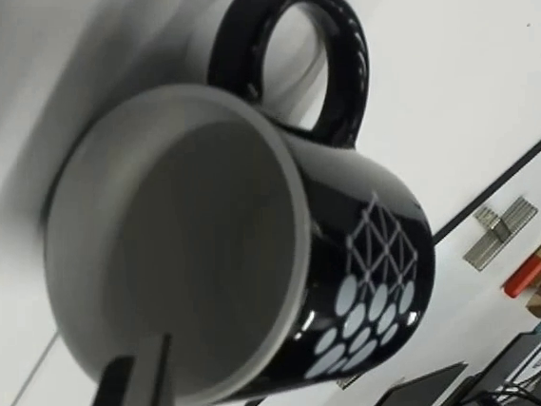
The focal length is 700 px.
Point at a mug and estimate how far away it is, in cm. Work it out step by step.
Position in the image: (241, 241)
Opposite edges: (50, 300), (397, 178)
Apparent size = √((397 - 50)² + (300 - 178)²) = 368 px
Physical size ≈ 10.9 cm
Distance from the camera = focal length × physical size / apparent size = 700 × 10.9 / 368 = 20.7 cm
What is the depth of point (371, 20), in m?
0.251
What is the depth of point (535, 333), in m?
1.153
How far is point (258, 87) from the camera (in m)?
0.187
